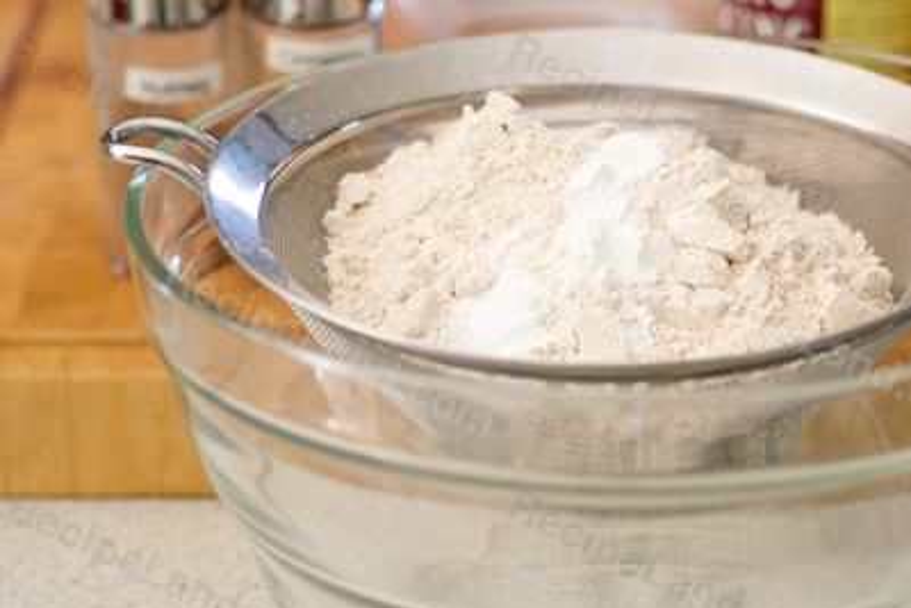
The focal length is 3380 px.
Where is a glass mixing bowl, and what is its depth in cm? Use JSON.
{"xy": [627, 536], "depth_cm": 82.4}
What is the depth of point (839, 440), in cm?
86.7
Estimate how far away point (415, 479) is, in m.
0.800
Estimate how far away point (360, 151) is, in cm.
95.2
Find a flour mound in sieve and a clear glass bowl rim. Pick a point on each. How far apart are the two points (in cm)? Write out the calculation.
Flour mound in sieve: at (588, 244), depth ~ 85.8 cm
Clear glass bowl rim: at (743, 397), depth ~ 77.4 cm
Difference across the image ~ 5.4 cm
Depth difference = 85.8 - 77.4 = 8.4 cm
Distance = sqrt(difference across the image**2 + depth difference**2) = sqrt(5.4**2 + 8.4**2) = 10.0 cm
